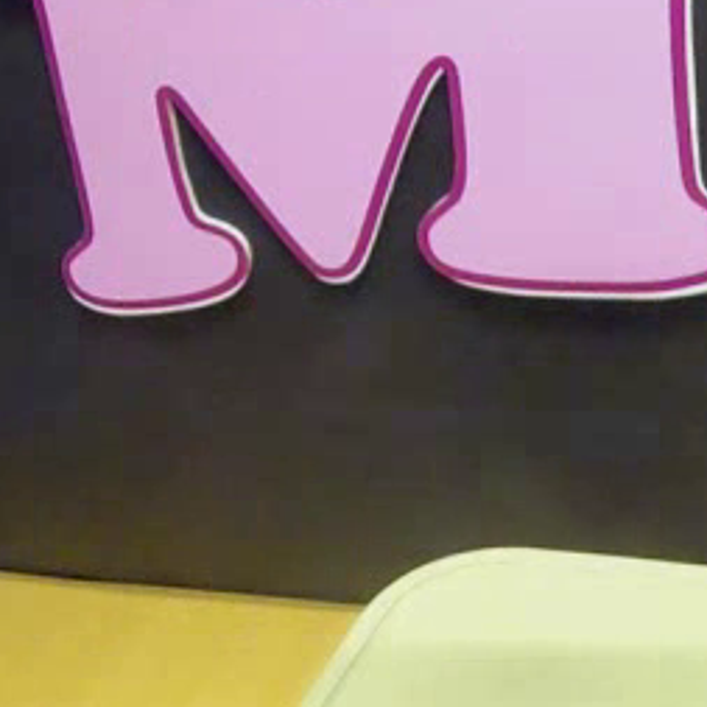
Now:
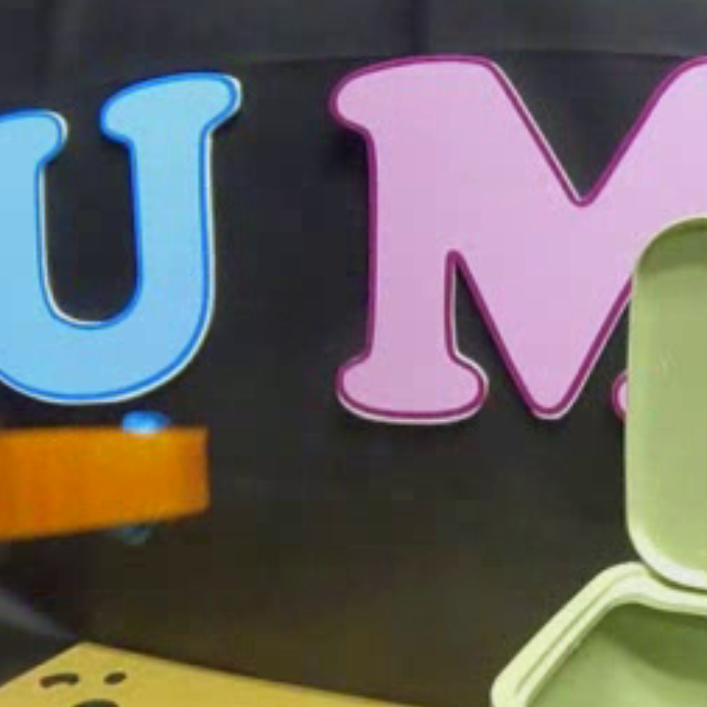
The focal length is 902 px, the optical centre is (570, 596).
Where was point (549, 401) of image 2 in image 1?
[334, 259]
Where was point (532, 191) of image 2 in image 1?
out of view
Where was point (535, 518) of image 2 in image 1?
[358, 404]
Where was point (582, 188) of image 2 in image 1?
out of view
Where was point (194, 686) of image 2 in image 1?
[48, 608]
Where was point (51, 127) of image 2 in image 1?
out of view
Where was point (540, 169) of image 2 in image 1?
out of view
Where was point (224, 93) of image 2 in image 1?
out of view
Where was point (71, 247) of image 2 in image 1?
out of view
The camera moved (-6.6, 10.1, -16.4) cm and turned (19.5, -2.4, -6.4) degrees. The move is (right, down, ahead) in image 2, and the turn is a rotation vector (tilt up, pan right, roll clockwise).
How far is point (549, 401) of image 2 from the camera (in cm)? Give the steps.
Match in image 1: (334, 259)
Lens distortion: too large to triangulate
Depth ≈ 59.6 cm
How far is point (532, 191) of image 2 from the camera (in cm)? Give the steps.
Match in image 1: out of view, so can't triangulate
Depth ≈ 52.3 cm
